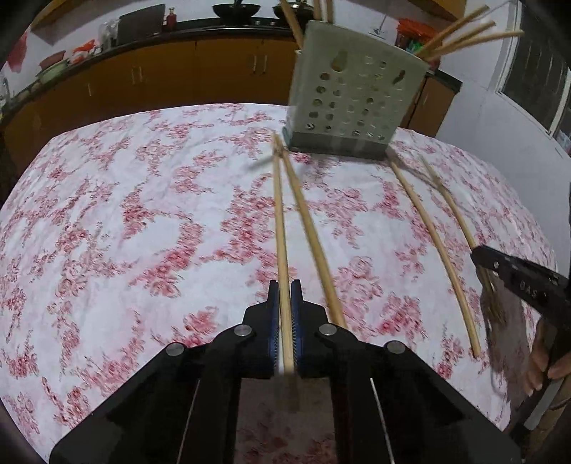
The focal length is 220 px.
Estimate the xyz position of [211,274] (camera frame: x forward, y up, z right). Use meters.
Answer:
(0.132, -0.027, -0.047)

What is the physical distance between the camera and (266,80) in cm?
109.5

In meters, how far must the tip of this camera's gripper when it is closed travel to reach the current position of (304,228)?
0.053

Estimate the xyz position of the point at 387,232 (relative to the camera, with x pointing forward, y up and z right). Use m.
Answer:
(0.177, 0.000, 0.088)

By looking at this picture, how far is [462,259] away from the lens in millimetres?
173

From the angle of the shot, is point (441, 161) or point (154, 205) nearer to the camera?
point (154, 205)

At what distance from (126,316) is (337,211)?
176 millimetres

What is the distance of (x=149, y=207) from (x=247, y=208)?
8.3 centimetres

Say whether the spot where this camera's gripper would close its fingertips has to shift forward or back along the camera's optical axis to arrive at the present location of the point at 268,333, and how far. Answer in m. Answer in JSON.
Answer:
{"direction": "back", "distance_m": 0.050}

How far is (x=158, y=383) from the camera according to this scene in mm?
49

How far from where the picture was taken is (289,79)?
110.5cm

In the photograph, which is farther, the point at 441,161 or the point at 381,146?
the point at 441,161

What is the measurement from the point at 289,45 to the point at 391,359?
1.400 meters

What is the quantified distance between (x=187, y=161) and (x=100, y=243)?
0.116 m

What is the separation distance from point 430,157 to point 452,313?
0.947 feet

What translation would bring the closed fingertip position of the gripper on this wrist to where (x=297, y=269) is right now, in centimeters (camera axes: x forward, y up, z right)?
(1.3, 1.0, 0.8)

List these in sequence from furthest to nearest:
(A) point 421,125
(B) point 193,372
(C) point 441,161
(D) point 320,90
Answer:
(A) point 421,125, (C) point 441,161, (D) point 320,90, (B) point 193,372

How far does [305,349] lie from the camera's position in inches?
2.81

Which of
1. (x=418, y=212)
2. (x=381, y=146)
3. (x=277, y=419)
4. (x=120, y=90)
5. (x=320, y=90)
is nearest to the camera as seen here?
(x=277, y=419)

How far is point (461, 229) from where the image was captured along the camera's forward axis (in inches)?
7.96

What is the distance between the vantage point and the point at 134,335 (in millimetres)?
97

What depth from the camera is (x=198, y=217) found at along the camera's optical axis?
6.21 inches

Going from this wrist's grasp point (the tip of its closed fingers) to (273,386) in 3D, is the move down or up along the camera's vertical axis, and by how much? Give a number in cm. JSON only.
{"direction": "down", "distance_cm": 4.8}

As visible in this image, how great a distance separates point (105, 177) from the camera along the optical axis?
16.9 cm

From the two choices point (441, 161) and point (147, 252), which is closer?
point (147, 252)

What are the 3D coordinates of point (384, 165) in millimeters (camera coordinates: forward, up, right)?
(249, 83, 126)

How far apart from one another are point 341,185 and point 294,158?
0.057 m
